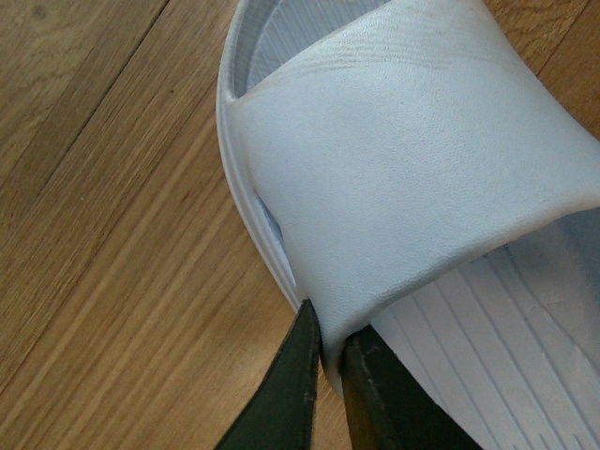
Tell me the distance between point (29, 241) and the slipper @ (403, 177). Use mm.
157
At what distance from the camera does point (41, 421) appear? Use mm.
156
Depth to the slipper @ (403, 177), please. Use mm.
79
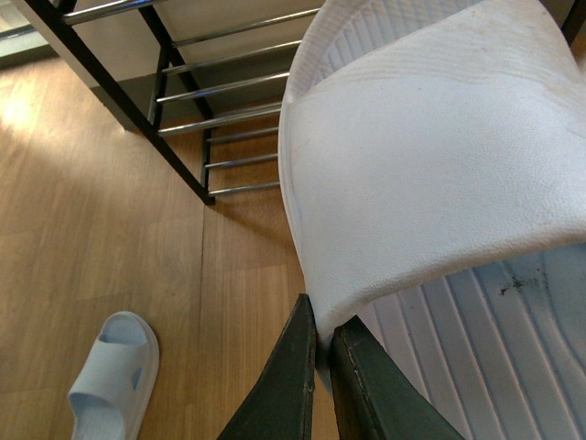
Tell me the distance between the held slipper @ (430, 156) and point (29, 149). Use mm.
1078
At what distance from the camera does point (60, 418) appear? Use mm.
593
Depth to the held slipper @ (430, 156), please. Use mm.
77
